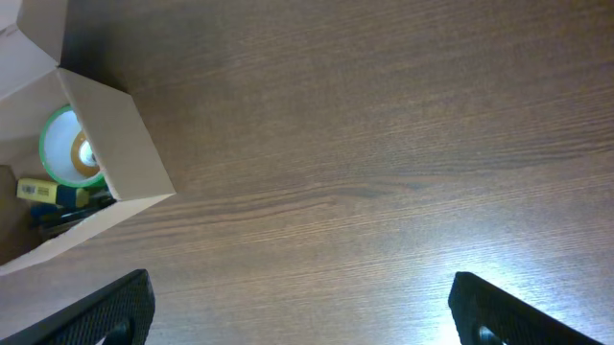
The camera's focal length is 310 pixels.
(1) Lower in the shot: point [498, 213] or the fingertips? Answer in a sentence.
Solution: The fingertips are lower in the shot.
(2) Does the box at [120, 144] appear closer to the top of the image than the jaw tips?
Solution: Yes.
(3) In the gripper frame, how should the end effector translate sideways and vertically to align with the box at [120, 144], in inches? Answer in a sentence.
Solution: Go 7.5 inches left and 1.4 inches down.
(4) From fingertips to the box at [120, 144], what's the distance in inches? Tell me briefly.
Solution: Something like 11.7 inches.
